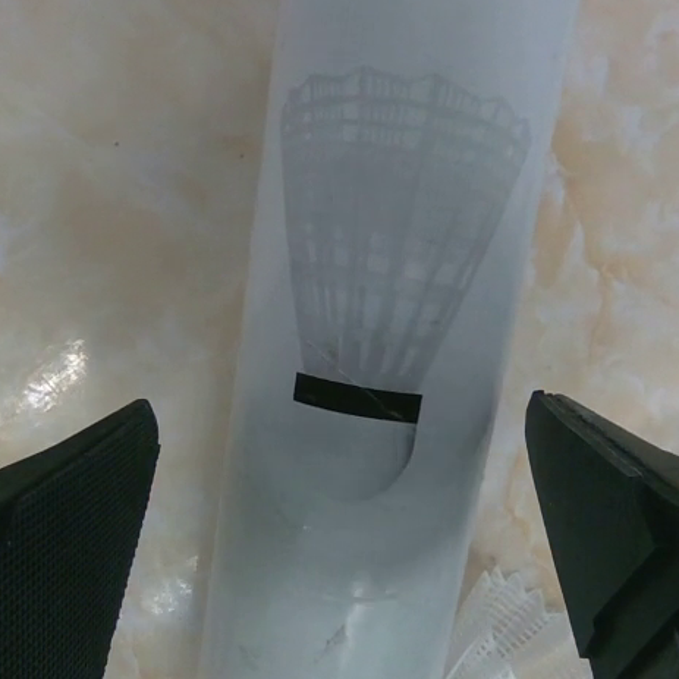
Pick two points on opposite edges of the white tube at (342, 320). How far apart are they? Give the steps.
True span ≈ 5.6 cm
Edge pixels: (245, 308), (507, 341)
Apparent span = √((507 - 245)² + (341 - 308)²) = 264 px
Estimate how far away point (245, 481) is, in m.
0.14
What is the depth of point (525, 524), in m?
0.22
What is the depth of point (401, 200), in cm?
11.9
